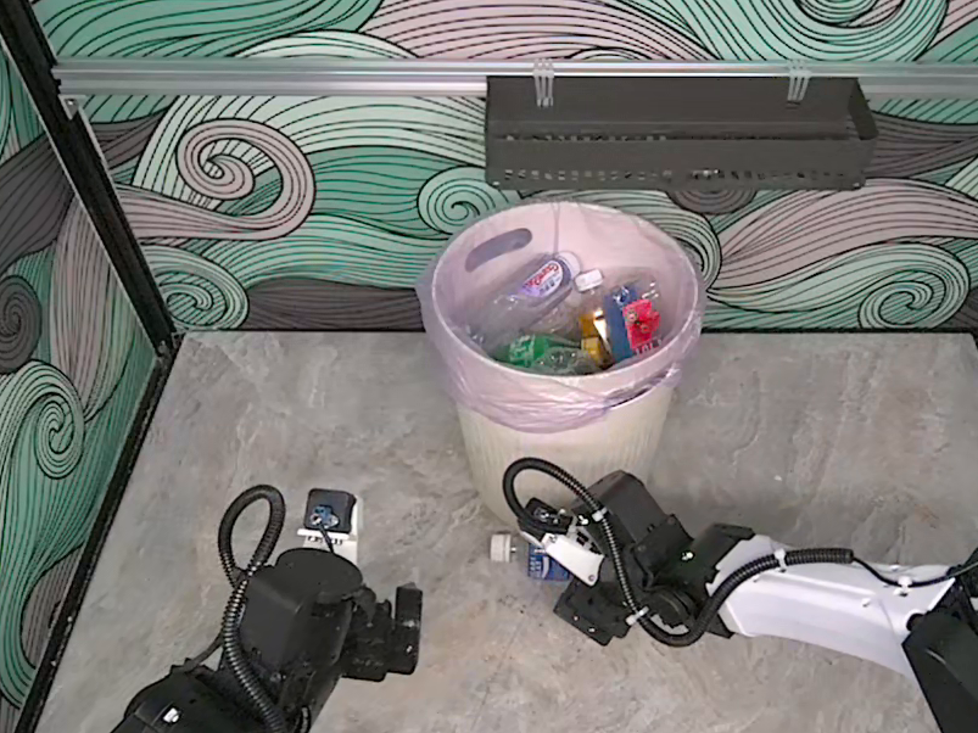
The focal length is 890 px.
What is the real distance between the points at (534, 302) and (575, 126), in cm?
20.5
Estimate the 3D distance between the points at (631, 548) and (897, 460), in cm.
52.2
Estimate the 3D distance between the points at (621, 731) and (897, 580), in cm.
42.0
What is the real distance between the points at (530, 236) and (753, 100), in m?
0.285
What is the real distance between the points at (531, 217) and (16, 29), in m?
0.563
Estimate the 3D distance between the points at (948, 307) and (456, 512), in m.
0.754
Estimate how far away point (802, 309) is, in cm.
124.8
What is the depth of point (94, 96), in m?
1.002
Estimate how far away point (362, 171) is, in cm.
108.9
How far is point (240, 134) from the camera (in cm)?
104.2
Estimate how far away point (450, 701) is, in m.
0.902
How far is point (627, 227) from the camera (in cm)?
93.9
